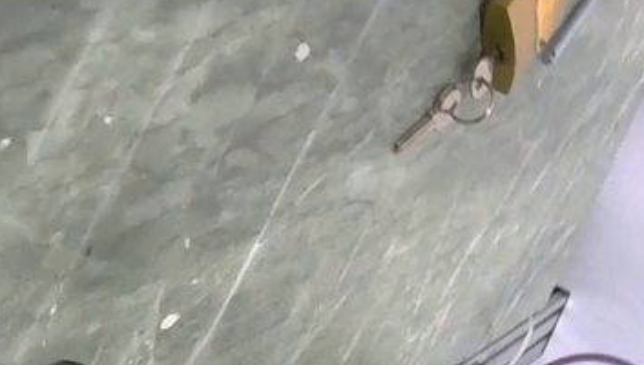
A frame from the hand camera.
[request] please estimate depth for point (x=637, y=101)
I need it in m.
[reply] ~0.64 m
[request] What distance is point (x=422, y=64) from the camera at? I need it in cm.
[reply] ~32 cm
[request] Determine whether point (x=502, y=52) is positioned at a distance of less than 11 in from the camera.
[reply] no
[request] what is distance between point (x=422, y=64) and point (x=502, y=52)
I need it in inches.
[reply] ~2 in
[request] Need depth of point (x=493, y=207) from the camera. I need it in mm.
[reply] ~465 mm
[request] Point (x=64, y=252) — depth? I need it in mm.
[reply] ~203 mm
